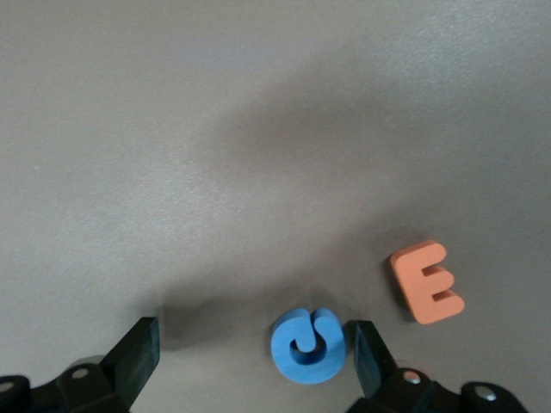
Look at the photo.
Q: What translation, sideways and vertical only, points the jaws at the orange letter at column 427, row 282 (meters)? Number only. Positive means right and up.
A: 0.071, 0.035
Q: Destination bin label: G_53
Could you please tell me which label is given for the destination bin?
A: The destination bin's label is G_53.
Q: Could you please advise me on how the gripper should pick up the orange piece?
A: Close the fingers gently on its opposite outer edges, using light pressure so it isn't squashed or dented.
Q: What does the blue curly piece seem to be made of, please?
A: It seems to be made of foam or a similar soft, matte material.
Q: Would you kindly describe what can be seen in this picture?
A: Two chunky character-shaped pieces, an orange E and a curly blue one, lie on a plain grey surface. Two black gripper fingers reach in from the bottom of the view, and soft shadows fall across the surface.
